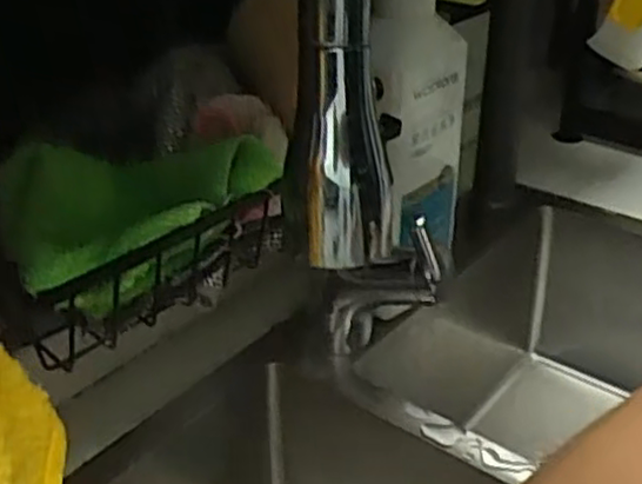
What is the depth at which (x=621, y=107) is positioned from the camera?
92.6cm

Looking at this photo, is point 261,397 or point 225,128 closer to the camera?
point 225,128

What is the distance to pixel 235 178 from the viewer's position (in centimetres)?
40.2

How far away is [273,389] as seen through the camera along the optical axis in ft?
1.96

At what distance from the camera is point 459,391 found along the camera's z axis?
800 mm

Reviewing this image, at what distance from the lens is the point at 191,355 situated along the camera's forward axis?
1.983ft

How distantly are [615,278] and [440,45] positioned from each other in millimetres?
401

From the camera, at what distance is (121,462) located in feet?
1.69

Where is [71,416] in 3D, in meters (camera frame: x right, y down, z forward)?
(-0.170, 0.119, 0.560)

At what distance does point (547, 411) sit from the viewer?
801 millimetres

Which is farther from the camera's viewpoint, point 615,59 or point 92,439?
point 615,59

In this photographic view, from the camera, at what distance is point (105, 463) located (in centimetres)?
51.0

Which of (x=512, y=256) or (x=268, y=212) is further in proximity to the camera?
(x=512, y=256)

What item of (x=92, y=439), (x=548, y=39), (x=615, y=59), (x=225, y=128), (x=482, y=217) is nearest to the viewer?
(x=225, y=128)

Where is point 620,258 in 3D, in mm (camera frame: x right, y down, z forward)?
(301, 17, 836)

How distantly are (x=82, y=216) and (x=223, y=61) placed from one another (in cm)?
13.8

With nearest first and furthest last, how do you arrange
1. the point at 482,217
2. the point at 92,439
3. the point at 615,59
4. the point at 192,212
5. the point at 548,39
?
the point at 192,212, the point at 92,439, the point at 482,217, the point at 615,59, the point at 548,39

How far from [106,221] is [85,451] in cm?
23.4

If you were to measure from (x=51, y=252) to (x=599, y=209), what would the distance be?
59.3cm

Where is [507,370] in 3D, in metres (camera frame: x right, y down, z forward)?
(0.191, 0.131, 0.850)

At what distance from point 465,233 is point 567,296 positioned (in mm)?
137

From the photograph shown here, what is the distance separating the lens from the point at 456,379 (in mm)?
805
